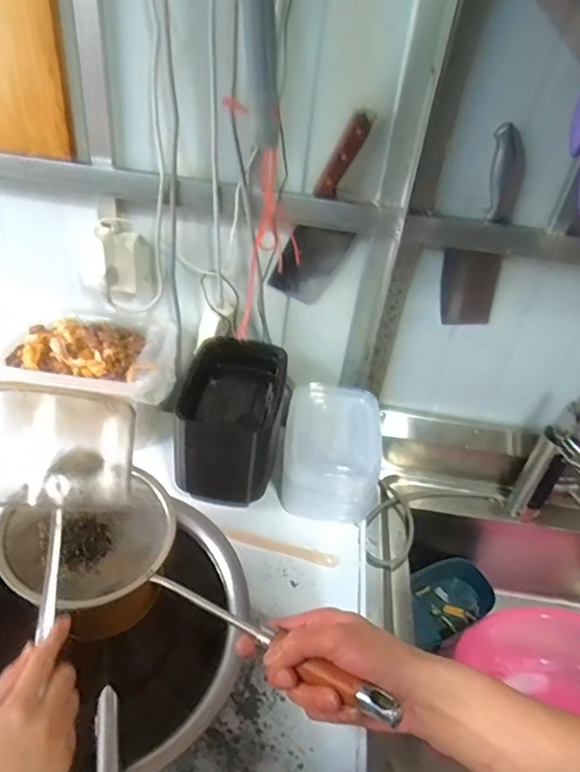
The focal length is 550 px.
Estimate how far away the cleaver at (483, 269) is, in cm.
78.2
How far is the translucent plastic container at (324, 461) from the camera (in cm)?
87.8
